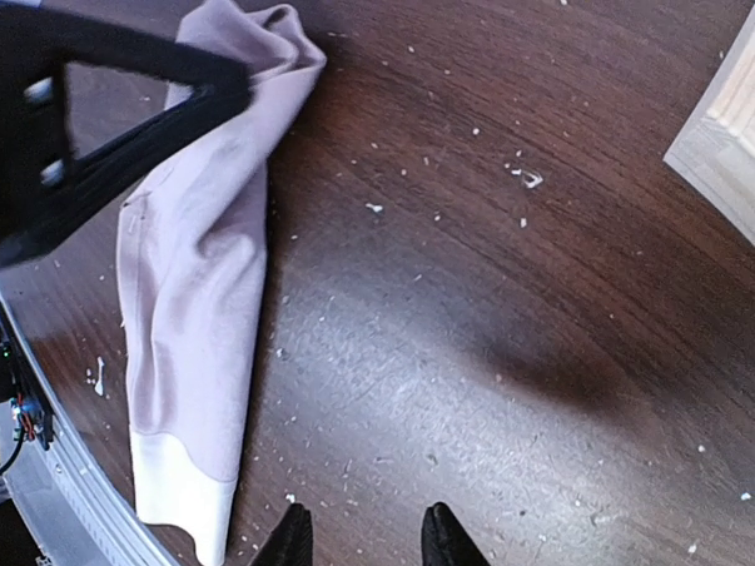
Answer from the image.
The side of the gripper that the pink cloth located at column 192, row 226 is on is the left.
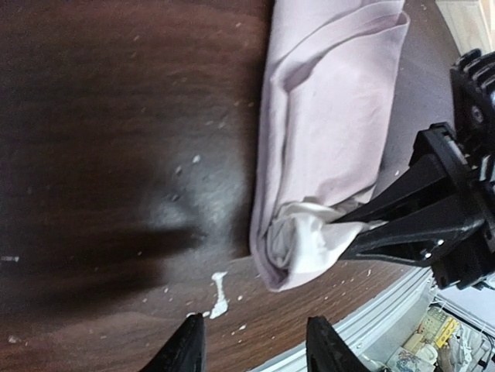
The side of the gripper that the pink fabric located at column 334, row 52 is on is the right.
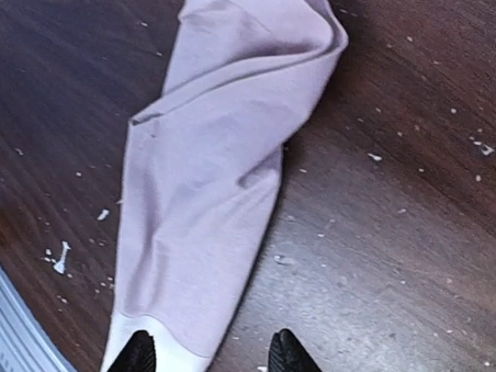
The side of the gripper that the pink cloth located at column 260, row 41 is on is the right.
